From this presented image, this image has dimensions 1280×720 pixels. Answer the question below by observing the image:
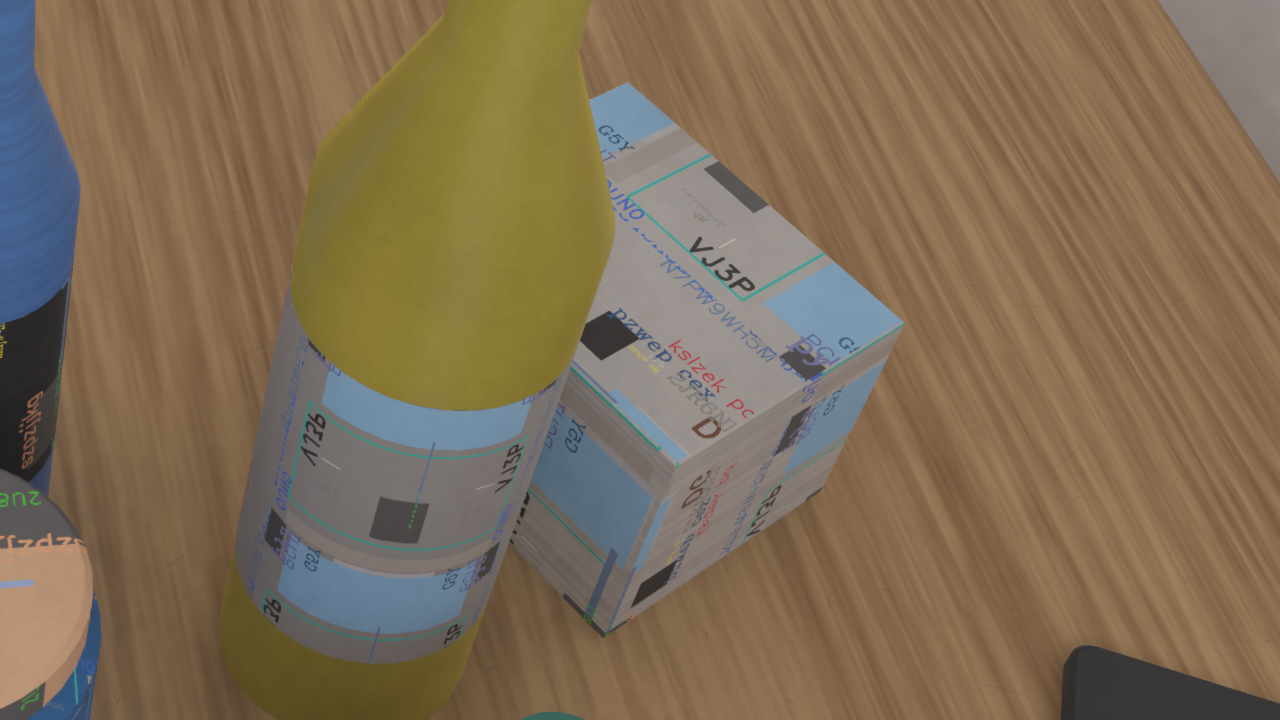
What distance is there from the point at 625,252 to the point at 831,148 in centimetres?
22.6

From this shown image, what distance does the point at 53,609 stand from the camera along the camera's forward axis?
51.2 centimetres

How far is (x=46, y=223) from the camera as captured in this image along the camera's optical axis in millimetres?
558

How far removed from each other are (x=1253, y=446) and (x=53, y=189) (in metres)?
0.479

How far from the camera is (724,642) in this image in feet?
2.321

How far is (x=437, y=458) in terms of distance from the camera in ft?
1.820

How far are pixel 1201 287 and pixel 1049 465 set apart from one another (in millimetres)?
139

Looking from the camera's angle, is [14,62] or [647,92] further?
[647,92]

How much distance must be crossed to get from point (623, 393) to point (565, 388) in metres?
0.020

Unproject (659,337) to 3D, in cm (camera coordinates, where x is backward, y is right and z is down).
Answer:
(-66.7, 0.6, -0.7)

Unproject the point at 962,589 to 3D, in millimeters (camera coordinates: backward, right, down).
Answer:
(-749, 110, 78)

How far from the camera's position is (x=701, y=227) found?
706 mm

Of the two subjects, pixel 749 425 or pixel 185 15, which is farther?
pixel 185 15

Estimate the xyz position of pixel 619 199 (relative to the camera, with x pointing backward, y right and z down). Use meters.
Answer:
(-0.704, -0.007, -0.051)

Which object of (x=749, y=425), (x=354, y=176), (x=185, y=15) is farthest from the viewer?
(x=185, y=15)

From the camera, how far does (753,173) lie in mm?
869

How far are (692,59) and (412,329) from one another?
1.347 feet

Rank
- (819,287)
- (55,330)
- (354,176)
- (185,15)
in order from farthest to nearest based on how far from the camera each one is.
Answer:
(185,15), (819,287), (55,330), (354,176)

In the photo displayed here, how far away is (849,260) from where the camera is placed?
2.784ft

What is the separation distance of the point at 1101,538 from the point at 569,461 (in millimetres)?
220

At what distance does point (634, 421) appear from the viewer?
64.1cm

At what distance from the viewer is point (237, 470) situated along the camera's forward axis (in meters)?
0.703

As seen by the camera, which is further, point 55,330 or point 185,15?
point 185,15
